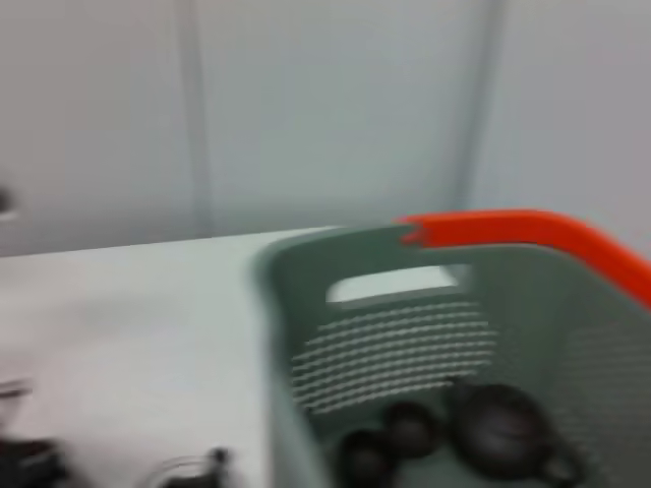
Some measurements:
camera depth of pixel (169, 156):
71cm
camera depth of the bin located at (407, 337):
47cm
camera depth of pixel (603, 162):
61cm
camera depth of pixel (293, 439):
30cm
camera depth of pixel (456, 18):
72cm
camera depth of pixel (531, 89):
70cm
